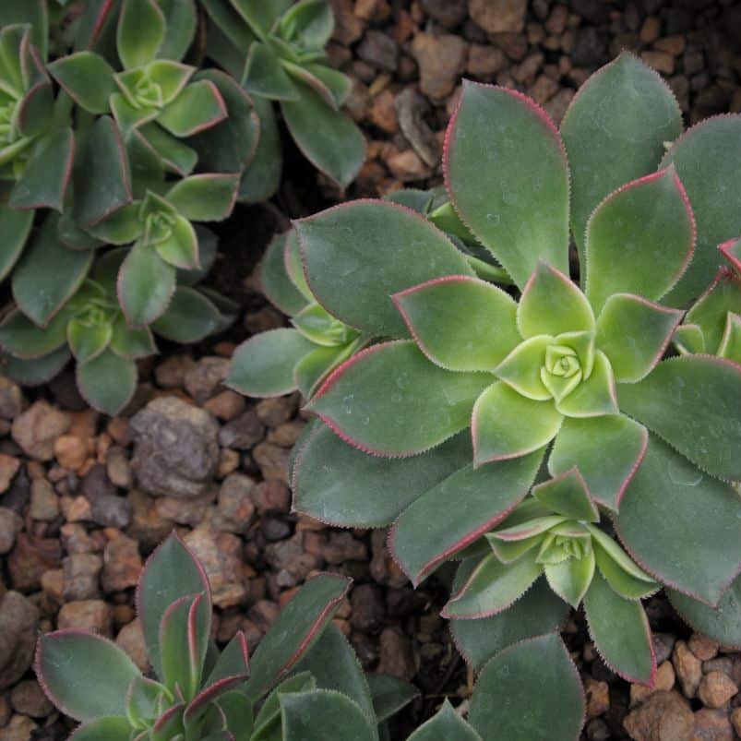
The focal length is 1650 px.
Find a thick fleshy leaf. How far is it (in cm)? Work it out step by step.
Pixel: (507, 172)
Endpoints: (476, 83), (533, 269)
Size in pixels = sqrt((533 - 476)**2 + (269 - 83)**2) = 195 px
Real size ~ 4.5 cm
Distance from the camera = focal length * real size / size in pixels = 1650 * 4.5 / 195 = 38.1 cm
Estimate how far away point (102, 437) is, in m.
0.494
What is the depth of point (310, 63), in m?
0.487
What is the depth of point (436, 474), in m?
0.392
